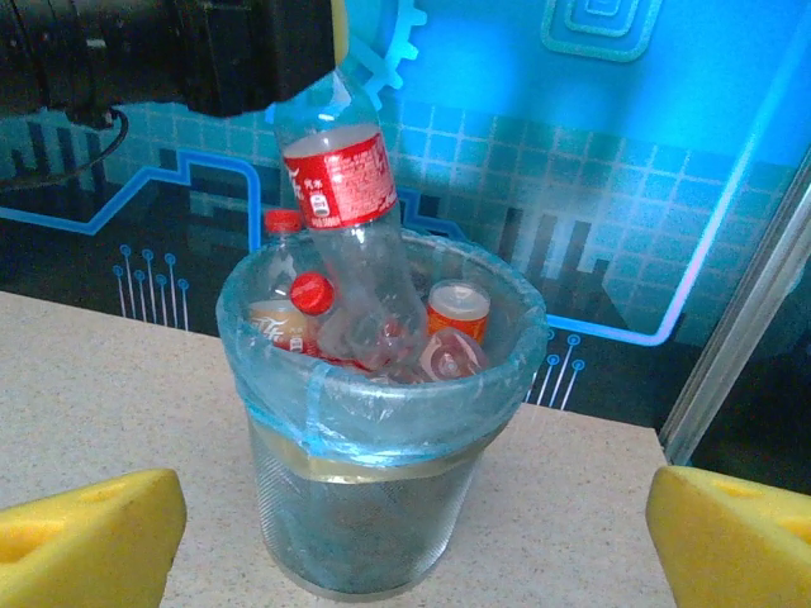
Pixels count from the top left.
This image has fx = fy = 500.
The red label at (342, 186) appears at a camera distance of 29 centimetres.
